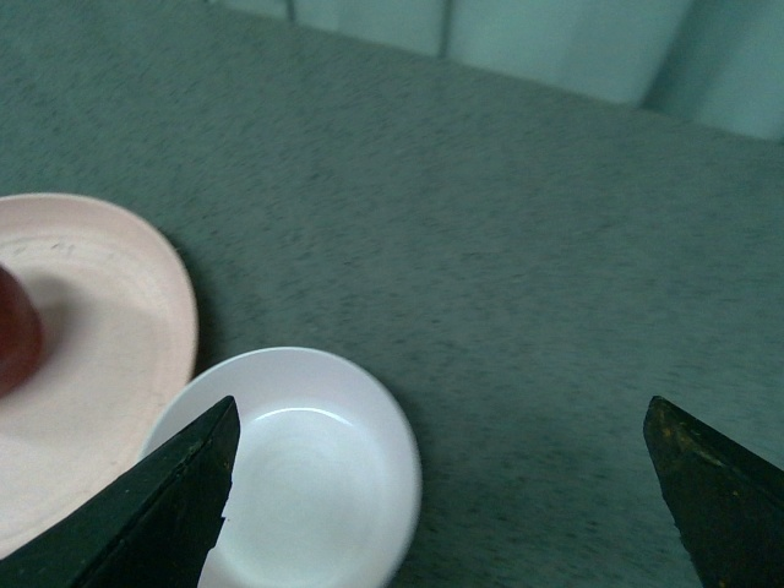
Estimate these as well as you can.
Operator: In this wrist-cam shot, is the plate seen at column 107, row 284 on the left or the right side of the fingers?
Robot: Left
Operator: How far forward of the tool tip is the plate seen at column 107, row 284, along the tool axis?
Robot: 19.2 centimetres
Operator: Is the apple seen at column 20, row 321 leftward or rightward of the gripper?
Robot: Left
Operator: How far ahead along the tool axis is the apple seen at column 20, row 321 from the TCP?
Robot: 13.1 centimetres
